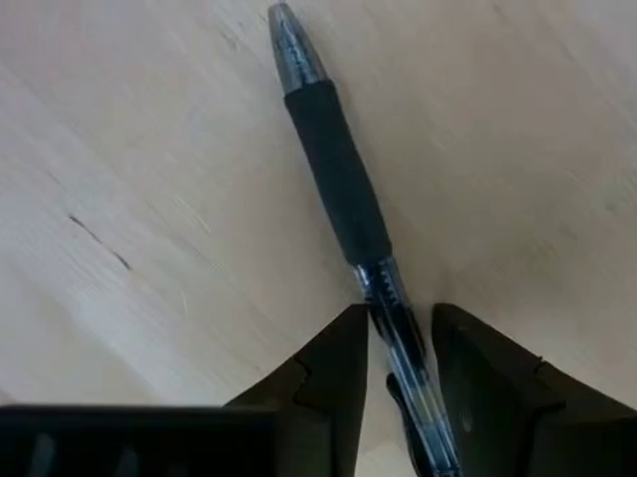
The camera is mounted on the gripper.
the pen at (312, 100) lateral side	Left.
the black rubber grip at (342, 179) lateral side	Left.
